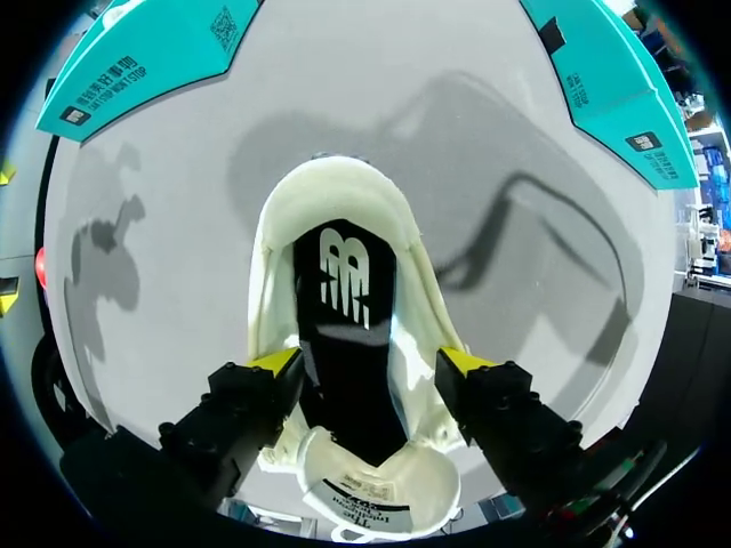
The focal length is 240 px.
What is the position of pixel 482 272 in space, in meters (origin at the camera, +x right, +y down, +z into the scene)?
(0.097, 0.007, 0.190)

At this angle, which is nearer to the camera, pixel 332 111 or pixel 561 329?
pixel 332 111

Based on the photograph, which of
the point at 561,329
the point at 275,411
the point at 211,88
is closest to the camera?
the point at 275,411

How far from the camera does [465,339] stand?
0.195m

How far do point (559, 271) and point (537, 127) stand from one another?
0.507 feet

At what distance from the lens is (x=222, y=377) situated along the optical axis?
0.216 ft

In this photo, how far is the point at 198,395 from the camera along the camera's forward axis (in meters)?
0.187

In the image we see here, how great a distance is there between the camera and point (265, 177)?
17.3cm

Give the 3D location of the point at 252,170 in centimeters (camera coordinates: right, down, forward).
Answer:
(-9.4, -7.6, 17.1)

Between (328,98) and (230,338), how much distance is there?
0.225 m

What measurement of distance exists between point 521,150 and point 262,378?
26.2 cm

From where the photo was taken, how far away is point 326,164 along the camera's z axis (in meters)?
0.098

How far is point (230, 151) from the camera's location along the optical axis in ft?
0.550

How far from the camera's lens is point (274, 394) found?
0.233 ft

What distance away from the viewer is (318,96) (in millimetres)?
168

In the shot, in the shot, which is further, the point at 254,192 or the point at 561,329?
the point at 561,329

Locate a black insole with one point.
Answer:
(343, 331)

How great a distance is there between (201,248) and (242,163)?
81 millimetres
